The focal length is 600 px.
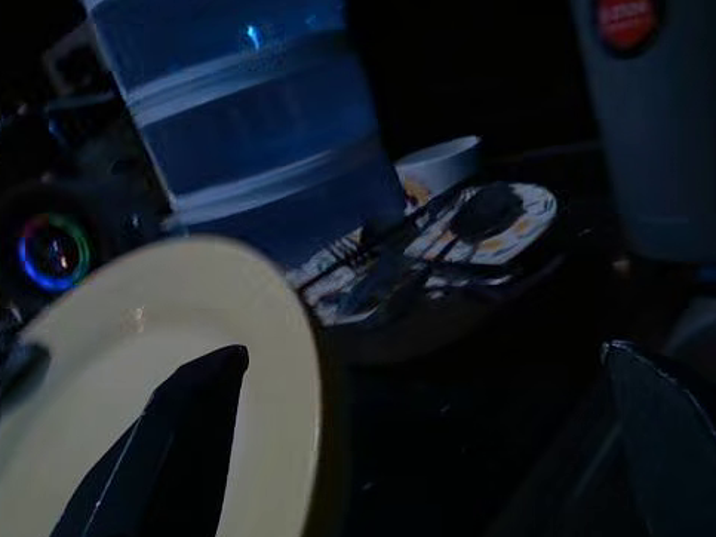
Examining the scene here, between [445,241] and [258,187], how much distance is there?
22.7 centimetres

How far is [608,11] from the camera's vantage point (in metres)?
0.320

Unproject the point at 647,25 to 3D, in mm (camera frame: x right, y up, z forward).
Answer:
(153, 128, 314)

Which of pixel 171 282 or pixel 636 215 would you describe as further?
pixel 636 215

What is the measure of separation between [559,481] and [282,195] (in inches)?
14.10

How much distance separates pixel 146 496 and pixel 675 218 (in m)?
0.356

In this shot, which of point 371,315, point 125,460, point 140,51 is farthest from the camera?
point 140,51

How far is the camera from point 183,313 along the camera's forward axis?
0.863 feet

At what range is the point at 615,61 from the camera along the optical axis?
0.329 metres

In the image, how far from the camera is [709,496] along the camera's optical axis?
0.074m

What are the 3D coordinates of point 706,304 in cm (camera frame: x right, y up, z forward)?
(21.8, -2.3, 36.8)

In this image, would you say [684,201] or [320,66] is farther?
[320,66]

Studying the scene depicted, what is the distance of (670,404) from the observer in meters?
0.085

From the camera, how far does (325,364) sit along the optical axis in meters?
0.191

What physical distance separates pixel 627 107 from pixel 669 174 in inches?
1.80

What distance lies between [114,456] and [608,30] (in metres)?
0.336

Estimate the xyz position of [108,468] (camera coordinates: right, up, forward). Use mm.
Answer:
(-31, -25, 75)

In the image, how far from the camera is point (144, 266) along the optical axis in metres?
0.288

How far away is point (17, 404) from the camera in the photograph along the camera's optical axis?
0.294 m

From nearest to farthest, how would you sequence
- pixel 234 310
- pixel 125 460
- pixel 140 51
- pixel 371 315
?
1. pixel 125 460
2. pixel 234 310
3. pixel 371 315
4. pixel 140 51

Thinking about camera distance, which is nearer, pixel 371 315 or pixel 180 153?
pixel 371 315

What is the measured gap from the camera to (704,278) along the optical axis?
0.376 m

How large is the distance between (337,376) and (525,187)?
0.893 feet
